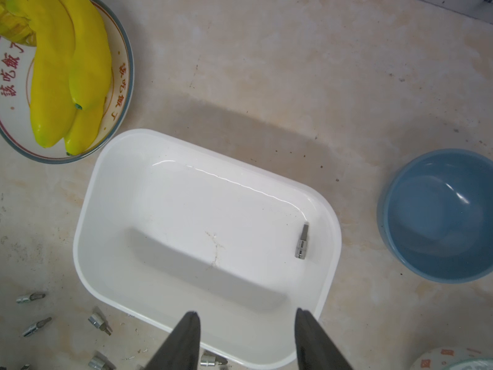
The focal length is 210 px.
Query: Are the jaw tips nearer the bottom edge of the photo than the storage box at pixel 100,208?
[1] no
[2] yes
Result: 2
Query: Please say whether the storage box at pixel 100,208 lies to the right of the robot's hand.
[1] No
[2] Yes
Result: 1
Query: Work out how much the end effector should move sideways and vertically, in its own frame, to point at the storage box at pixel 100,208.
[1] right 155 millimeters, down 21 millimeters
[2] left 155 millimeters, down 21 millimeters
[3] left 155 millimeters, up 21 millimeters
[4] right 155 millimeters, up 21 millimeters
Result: 2
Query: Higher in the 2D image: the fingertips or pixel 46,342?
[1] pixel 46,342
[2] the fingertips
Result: 2
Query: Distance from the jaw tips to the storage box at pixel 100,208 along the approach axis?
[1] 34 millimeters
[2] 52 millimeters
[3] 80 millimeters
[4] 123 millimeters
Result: 4
